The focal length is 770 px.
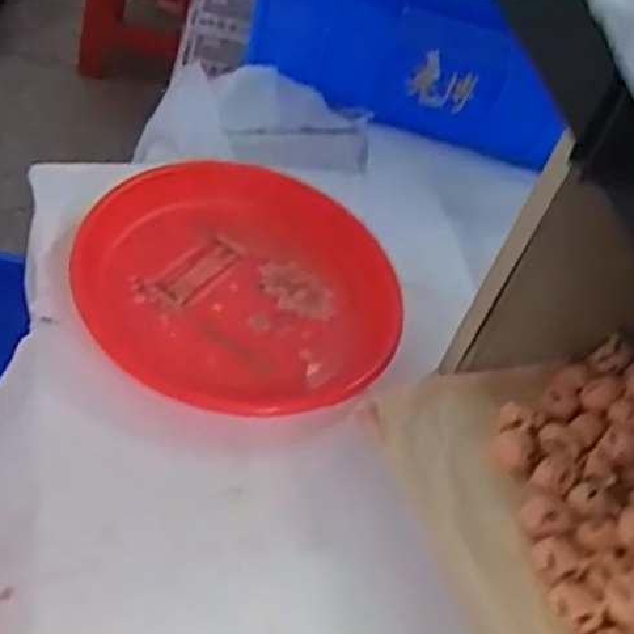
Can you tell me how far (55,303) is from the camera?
1.786 feet

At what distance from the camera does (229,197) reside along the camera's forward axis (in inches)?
24.07

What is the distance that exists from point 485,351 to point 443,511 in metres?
0.121

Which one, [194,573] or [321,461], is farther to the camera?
[321,461]

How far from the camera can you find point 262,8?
713 mm

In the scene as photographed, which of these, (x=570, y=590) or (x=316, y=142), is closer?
(x=570, y=590)

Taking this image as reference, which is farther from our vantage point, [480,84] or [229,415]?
[480,84]

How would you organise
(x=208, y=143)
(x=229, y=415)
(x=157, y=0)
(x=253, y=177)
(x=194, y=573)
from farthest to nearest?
(x=157, y=0), (x=208, y=143), (x=253, y=177), (x=229, y=415), (x=194, y=573)

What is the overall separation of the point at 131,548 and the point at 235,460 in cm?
8.3

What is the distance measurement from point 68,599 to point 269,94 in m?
0.497

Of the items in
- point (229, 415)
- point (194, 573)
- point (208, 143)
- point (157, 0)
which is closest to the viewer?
point (194, 573)

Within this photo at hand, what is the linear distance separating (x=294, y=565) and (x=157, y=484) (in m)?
0.095

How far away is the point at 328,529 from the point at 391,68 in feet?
1.499

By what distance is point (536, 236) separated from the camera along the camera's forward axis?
0.479 metres

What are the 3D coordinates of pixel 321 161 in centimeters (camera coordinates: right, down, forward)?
(0.4, -14.5, 74.2)

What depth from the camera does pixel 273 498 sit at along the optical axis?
18.54 inches

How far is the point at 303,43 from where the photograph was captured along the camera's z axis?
74.1 centimetres

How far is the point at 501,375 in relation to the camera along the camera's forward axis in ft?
1.827

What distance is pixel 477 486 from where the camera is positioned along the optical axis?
0.502 m

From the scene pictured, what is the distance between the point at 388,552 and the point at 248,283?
23.3cm

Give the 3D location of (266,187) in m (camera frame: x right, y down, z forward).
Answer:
(-0.040, -0.101, 0.618)

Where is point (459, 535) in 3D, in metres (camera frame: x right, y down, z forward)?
(0.089, 0.137, 0.481)

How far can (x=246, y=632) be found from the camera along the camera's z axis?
0.424 m
